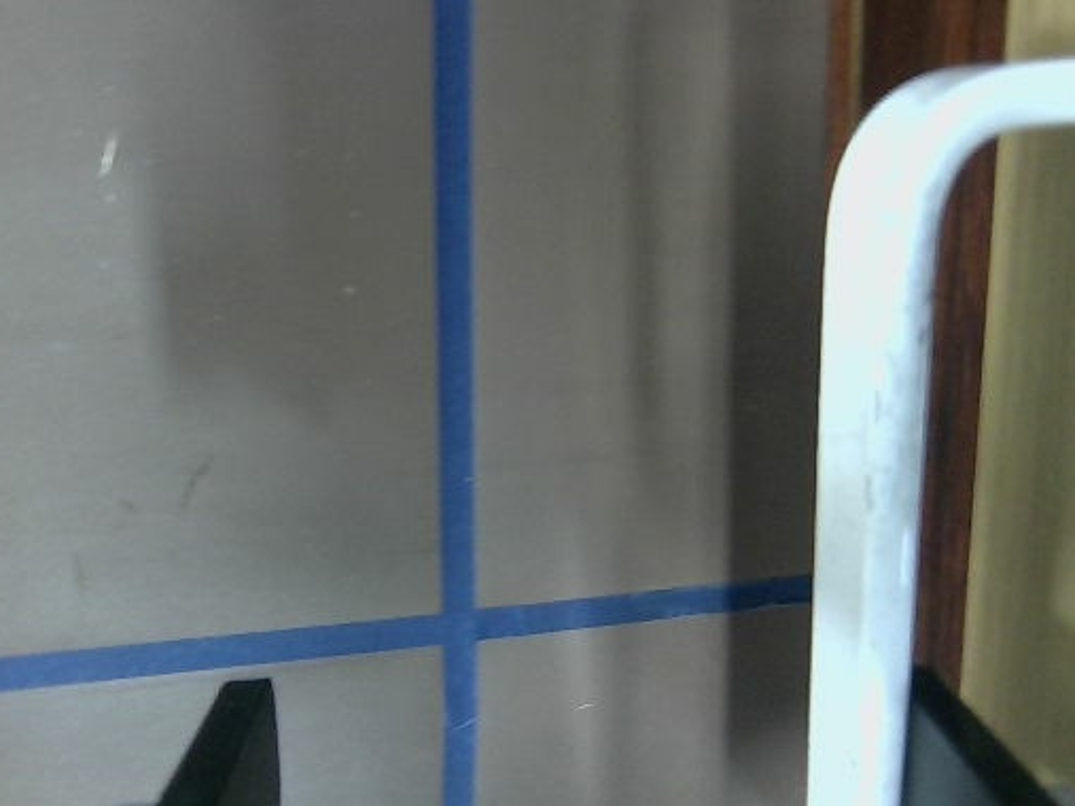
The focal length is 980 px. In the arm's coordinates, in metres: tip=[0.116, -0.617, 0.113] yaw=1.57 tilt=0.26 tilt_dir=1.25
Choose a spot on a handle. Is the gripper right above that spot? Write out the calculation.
Handle: pixel (906, 153)
Going straight down, the gripper lands at: (434, 472)
Offset right in the image ≈ 0.043 m
Offset up in the image ≈ 0.086 m
Image right, in the arm's axes = (cos(yaw), sin(yaw)) = (cos(1.57), sin(1.57)) = (0.001, 1.000)
Image up, in the arm's axes = (-sin(yaw), cos(yaw)) = (-1.000, 0.001)
Move = offset right × image right + offset up × image up = 0.043 × (0.001, 1.000) + 0.086 × (-1.000, 0.001) = (-0.086, 0.043) m
Goal = tip + move = (0.116, -0.617) + (-0.086, 0.043) = (0.030, -0.574) m
Distance to move = √((-0.086)² + 0.043²) = 0.096 m
Lined up (within 0.02 m)? 0.096 ≥ 0.02, so no
